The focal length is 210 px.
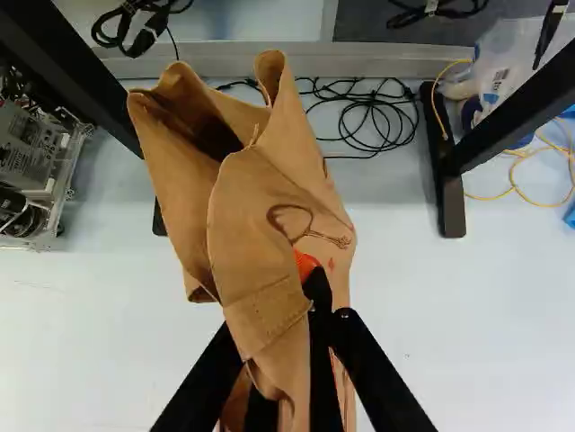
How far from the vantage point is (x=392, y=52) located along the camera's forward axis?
2.442ft

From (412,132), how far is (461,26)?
1.114 ft

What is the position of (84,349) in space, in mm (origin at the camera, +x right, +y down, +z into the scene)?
(-588, 348, 578)

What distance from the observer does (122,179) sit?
711 mm

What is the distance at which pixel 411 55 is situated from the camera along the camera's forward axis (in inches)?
29.55

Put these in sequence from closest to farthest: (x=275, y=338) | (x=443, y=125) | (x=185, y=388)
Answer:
(x=185, y=388)
(x=275, y=338)
(x=443, y=125)

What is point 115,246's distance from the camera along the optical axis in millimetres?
653

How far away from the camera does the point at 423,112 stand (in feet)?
2.609

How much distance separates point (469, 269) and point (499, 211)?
240mm

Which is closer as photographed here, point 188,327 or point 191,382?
point 191,382

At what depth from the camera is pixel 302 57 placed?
0.759 meters

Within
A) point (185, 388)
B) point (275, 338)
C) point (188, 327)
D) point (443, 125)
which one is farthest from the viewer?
point (443, 125)

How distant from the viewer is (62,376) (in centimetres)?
55.9

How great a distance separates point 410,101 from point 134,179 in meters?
1.032

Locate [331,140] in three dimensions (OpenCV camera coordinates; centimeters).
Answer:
(13.0, -30.0, 76.7)

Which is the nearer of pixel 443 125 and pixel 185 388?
pixel 185 388

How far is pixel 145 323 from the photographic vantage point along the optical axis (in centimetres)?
59.8

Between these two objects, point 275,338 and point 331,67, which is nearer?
point 275,338

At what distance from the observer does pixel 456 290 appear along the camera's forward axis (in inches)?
25.34

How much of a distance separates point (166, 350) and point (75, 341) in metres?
0.266

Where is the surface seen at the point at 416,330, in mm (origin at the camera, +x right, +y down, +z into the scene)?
(348, 305, 612)

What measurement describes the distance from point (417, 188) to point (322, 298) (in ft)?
2.374

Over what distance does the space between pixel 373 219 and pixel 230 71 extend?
75.6 cm
